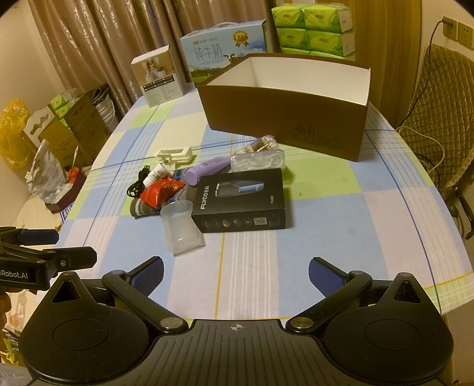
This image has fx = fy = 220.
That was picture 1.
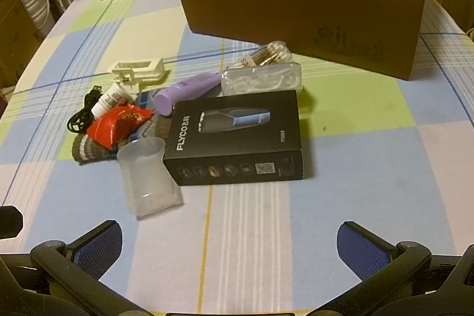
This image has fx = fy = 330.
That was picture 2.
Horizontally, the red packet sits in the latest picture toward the left.
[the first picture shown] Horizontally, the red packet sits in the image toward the left.
